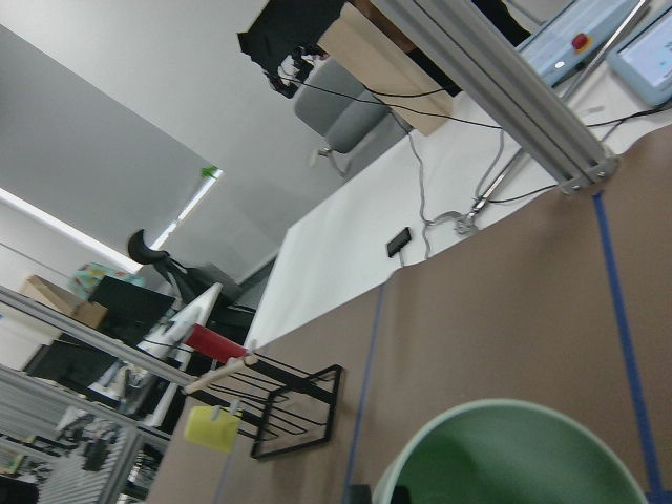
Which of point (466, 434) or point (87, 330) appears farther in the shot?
point (87, 330)

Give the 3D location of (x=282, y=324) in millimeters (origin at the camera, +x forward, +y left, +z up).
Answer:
(1218, 134, -188)

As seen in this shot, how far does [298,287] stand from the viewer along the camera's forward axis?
126.7 centimetres

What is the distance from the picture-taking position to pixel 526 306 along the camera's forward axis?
0.563m

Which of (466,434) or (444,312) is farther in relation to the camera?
(444,312)

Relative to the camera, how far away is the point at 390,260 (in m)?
1.015

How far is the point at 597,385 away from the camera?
45.5 cm

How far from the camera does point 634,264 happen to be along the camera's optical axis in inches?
19.31

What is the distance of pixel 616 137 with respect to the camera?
2.351 ft

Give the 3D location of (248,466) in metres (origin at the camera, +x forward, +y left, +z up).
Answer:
(0.819, 0.149, -0.366)

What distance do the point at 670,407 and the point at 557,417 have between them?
1.036 feet

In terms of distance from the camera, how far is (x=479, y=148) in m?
0.994

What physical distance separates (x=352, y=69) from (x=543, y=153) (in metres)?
0.673

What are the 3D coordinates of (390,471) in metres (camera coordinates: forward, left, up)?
(0.171, -0.019, -0.078)

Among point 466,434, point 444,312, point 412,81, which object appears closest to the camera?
point 466,434

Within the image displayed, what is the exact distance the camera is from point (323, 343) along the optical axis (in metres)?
0.846

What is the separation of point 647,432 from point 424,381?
10.38 inches

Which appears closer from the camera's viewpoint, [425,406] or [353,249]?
[425,406]

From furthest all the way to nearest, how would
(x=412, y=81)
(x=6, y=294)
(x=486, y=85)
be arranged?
(x=6, y=294), (x=412, y=81), (x=486, y=85)

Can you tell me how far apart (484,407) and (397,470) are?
0.128 feet

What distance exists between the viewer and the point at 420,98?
116.8 cm

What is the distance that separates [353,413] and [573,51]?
737 millimetres

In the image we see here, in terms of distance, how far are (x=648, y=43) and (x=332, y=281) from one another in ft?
2.458
